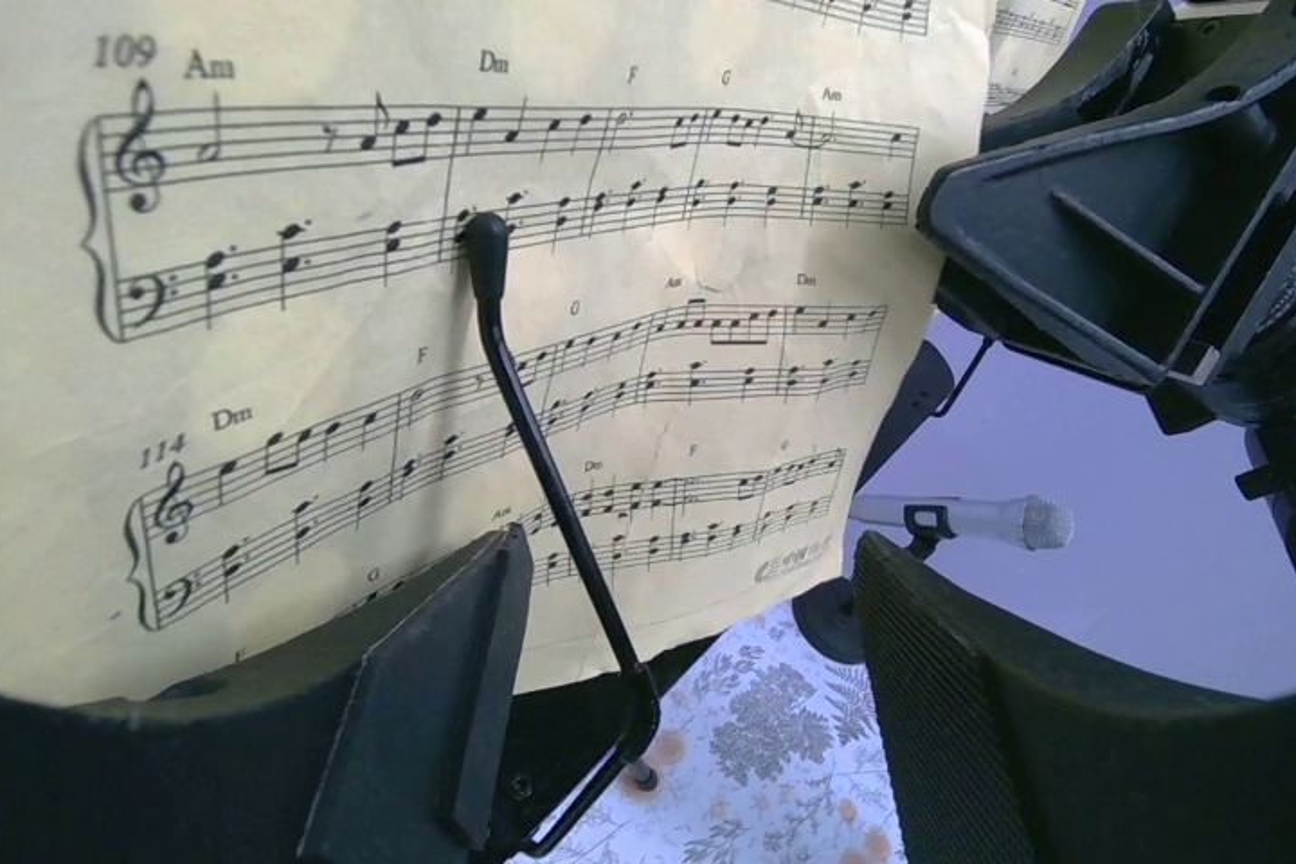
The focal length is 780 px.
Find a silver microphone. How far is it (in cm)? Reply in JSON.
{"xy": [1028, 521], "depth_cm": 67.5}
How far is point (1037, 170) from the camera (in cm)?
16.8
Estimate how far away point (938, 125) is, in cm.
17.3
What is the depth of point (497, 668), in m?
0.126
